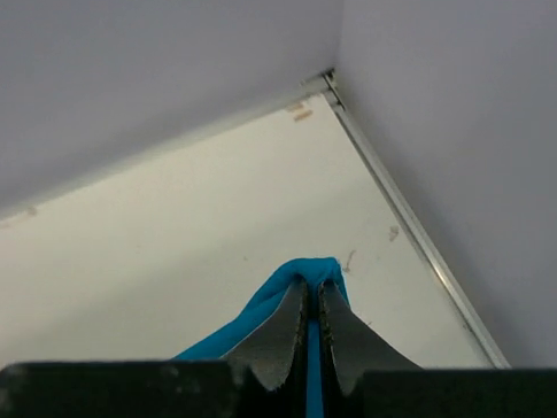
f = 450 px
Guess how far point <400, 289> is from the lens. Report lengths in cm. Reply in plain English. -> From where the picture was taken, point <400, 289> is about 57.4 cm away.
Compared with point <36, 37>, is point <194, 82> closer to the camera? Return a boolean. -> false
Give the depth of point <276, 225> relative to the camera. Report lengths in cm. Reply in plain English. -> Along the camera's viewing axis, point <276, 225> is 61.7 cm out.
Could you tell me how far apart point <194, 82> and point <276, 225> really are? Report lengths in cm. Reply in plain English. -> In the real scene, point <194, 82> and point <276, 225> are separated by 21.7 cm, point to point.
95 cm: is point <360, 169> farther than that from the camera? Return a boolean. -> false
